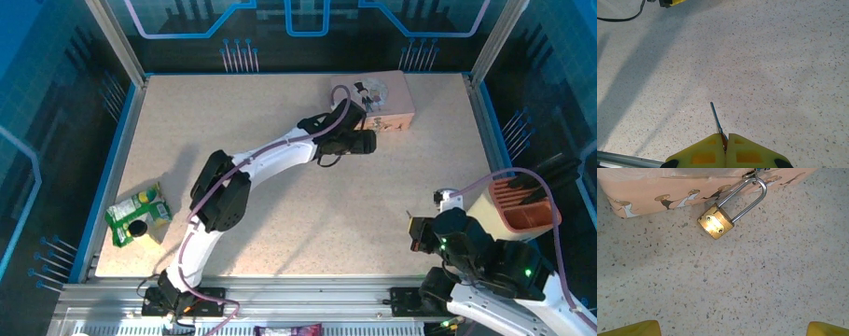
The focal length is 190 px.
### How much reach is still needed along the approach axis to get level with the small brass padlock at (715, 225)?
11.9 cm

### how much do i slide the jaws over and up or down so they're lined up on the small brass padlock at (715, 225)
left 1.8 cm, up 1.8 cm

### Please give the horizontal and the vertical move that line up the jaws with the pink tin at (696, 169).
left 2.6 cm, up 7.0 cm

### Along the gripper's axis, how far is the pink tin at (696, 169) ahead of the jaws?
7.7 cm

